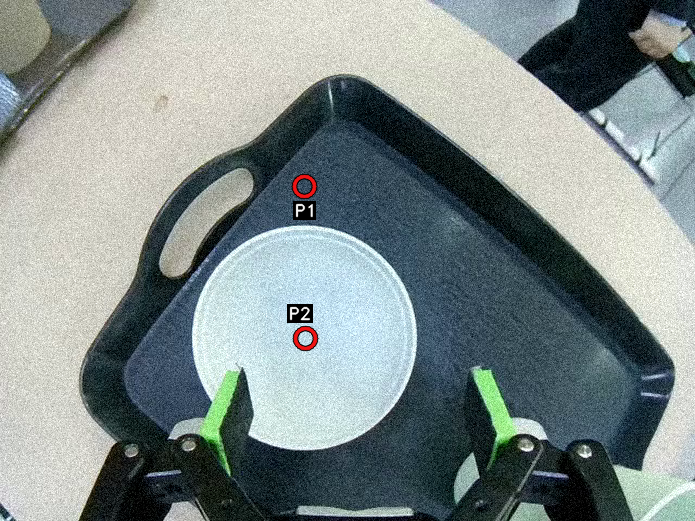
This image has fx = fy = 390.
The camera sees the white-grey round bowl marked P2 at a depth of 22.6 cm.
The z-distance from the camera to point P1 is 26.1 cm.
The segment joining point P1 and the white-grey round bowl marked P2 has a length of 10.3 cm.
